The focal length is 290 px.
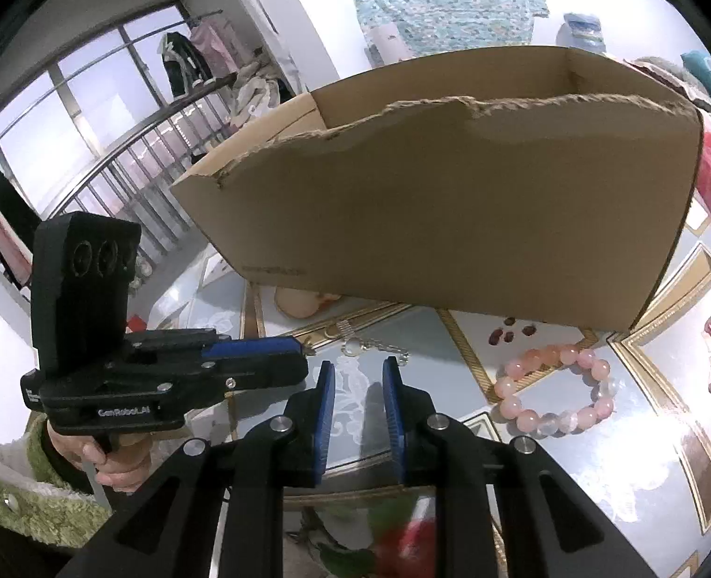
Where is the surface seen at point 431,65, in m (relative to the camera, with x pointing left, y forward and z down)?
(-0.074, 0.213, -0.219)

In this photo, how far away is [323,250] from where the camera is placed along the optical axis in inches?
6.23

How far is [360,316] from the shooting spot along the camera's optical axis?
17.6 centimetres

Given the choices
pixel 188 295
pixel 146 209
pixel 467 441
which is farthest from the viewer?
pixel 146 209

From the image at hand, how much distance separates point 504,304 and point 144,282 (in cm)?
250.2

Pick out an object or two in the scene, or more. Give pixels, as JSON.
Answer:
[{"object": "patterned table", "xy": [641, 458]}, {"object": "pink bead bracelet", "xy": [554, 390]}]

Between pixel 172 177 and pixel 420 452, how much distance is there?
2671 millimetres

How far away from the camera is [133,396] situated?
8.0cm

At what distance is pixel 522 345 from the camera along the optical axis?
122mm

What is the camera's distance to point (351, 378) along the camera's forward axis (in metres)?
0.149

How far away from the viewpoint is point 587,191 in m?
0.065

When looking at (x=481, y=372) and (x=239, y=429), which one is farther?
(x=239, y=429)

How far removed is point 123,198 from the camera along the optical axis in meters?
1.659

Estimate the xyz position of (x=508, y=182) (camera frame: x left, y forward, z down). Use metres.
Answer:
(-0.049, 0.079, -0.035)

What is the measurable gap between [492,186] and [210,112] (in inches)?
113.80

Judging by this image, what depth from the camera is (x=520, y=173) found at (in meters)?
0.074

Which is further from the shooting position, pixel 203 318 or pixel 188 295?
pixel 188 295

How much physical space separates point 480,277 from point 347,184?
70 mm
